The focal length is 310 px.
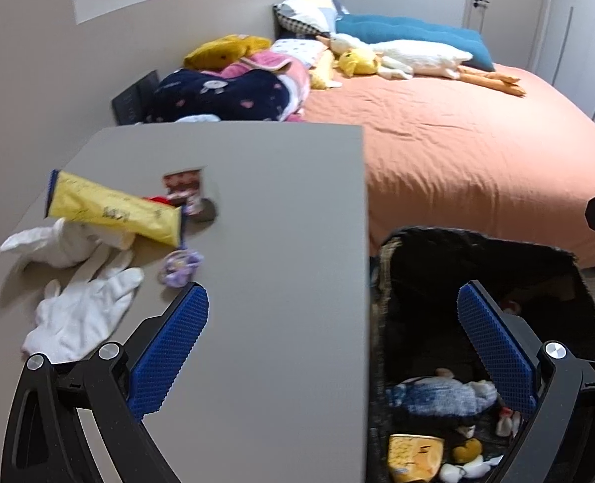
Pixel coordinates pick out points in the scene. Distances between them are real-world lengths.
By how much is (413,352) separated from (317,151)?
35.3cm

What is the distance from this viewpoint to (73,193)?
0.738 ft

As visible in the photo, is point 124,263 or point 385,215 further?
point 385,215

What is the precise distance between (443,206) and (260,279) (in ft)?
2.445

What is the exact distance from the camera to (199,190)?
29.9 cm

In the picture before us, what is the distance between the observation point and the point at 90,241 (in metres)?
0.270

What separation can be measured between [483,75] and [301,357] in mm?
1751

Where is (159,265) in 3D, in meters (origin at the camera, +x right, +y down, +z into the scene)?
(-0.134, 0.026, 0.277)

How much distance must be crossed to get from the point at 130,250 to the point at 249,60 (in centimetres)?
64.9

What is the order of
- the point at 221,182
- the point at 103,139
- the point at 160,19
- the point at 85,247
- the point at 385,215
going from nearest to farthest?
the point at 85,247
the point at 221,182
the point at 103,139
the point at 160,19
the point at 385,215

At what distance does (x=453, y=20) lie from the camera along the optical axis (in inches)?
80.23

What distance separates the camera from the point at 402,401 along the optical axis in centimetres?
39.0

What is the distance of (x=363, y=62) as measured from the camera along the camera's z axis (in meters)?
1.251

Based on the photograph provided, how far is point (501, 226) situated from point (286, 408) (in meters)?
0.941

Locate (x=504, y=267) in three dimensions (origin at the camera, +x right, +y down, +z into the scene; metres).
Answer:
(0.295, 0.046, 0.370)

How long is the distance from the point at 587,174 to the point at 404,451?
3.826 ft

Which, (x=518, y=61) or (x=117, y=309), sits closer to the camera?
(x=117, y=309)

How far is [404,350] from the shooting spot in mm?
458

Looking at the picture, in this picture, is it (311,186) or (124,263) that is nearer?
(124,263)

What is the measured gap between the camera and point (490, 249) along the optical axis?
0.359m

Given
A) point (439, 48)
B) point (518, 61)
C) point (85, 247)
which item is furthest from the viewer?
point (518, 61)

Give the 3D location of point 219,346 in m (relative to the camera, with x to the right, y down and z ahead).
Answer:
(-0.061, 0.082, 0.223)

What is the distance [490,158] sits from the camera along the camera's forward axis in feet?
2.760
